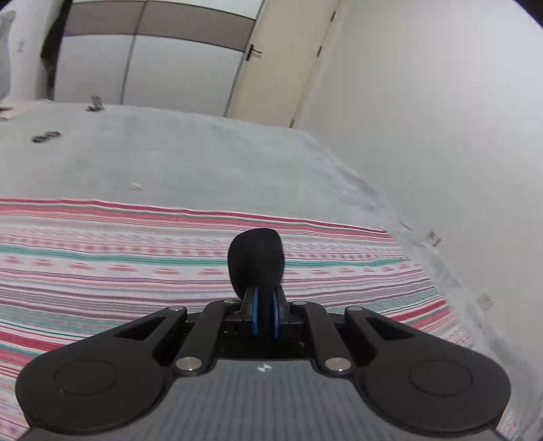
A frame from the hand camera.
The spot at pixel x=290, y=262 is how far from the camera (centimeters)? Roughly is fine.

46

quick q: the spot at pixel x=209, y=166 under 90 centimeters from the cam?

yep

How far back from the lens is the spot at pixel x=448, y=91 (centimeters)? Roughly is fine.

103

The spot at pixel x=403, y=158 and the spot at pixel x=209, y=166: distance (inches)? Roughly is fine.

51

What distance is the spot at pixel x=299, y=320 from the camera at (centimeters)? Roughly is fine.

9

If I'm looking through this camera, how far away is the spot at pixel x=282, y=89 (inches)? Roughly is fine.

86

